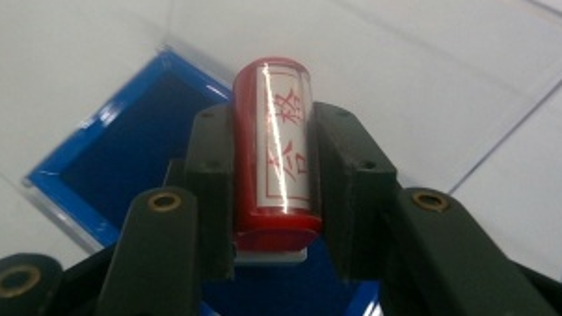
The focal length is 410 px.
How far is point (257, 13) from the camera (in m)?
0.226
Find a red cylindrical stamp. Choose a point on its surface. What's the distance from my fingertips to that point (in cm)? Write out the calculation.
Where the fingertips would meet: at (267, 138), depth: about 11.2 cm
Red cylindrical stamp: at (276, 179), depth: about 8.8 cm
Forward = object depth - fingertip depth = 8.8 - 11.2 = -2.4 cm
Right of the fingertips: about 0.0 cm
Down from the fingertips: about 0.7 cm
Straight-line distance = sqrt(forward^2 + right^2 + down^2) = sqrt((-2.4)^2 + 0.0^2 + 0.7^2) = 2.5 cm
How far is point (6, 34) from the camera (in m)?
0.213
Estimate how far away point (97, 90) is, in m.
0.198
